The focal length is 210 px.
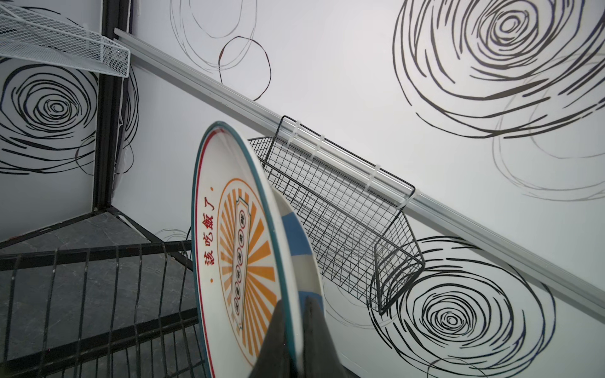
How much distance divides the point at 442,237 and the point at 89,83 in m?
0.80

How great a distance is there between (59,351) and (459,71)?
68.5 centimetres

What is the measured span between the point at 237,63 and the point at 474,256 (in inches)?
22.55

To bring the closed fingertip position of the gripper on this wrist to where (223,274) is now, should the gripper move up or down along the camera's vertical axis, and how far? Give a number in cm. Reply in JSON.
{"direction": "down", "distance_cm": 2.0}

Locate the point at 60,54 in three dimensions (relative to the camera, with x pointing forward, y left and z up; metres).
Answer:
(0.370, 0.411, 0.220)

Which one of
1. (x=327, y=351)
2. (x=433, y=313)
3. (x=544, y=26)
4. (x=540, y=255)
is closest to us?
(x=327, y=351)

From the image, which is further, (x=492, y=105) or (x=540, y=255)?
(x=540, y=255)

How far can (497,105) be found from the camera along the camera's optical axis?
32.1cm

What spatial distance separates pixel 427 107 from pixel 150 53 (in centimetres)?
54.2

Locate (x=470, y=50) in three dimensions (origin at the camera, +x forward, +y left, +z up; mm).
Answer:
(314, -260, 192)

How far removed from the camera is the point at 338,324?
20.19 inches

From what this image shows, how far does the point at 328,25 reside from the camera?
361 millimetres

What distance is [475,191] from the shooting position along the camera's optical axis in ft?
1.17

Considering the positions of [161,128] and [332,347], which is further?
[161,128]

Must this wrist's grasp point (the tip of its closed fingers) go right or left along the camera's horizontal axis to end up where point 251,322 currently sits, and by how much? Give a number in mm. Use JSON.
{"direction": "left", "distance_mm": 29}

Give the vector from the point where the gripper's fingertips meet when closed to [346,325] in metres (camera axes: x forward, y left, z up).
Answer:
(0.412, -0.123, -0.257)

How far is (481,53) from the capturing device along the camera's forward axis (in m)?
0.31

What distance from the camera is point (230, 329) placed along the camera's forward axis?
0.17 metres

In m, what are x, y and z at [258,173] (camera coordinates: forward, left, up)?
(0.080, 0.014, 0.005)

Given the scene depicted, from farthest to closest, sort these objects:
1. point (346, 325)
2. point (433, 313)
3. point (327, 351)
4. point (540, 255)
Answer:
point (346, 325)
point (433, 313)
point (540, 255)
point (327, 351)

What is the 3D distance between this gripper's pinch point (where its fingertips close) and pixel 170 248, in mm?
252

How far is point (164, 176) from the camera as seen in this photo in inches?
22.22

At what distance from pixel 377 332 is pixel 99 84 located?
32.72 inches

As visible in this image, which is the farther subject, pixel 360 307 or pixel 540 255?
pixel 360 307

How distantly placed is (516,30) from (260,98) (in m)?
0.41

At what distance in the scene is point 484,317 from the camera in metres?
0.41

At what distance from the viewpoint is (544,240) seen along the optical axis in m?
0.35
